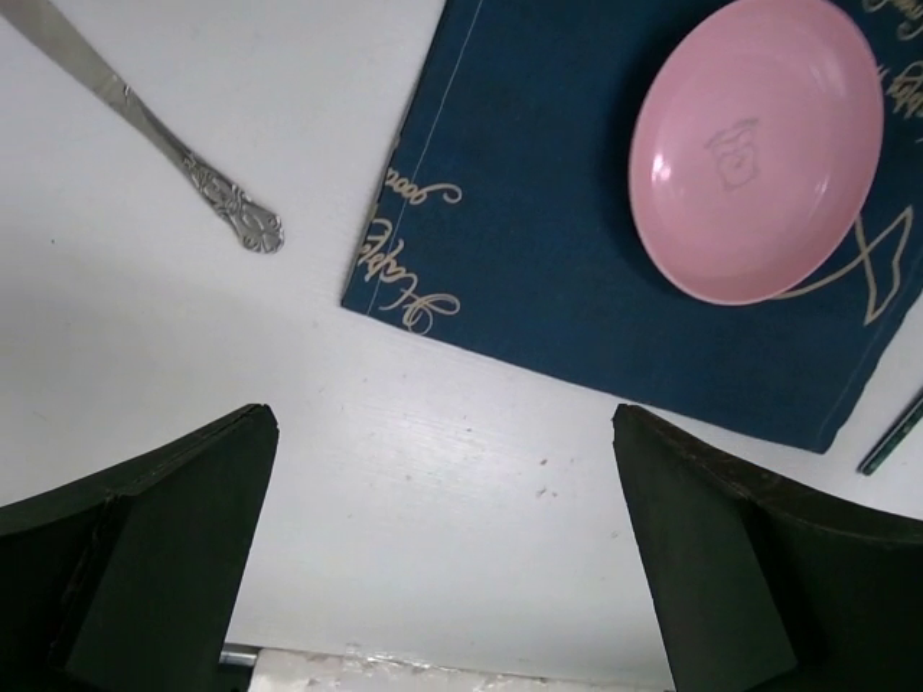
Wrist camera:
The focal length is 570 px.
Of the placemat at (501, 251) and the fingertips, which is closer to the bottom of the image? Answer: the fingertips
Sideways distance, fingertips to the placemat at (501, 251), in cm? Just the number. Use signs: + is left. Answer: -3.0
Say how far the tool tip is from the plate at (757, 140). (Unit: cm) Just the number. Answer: 36.4
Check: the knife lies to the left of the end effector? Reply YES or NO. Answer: YES
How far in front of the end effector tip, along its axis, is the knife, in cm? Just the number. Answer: 21.9
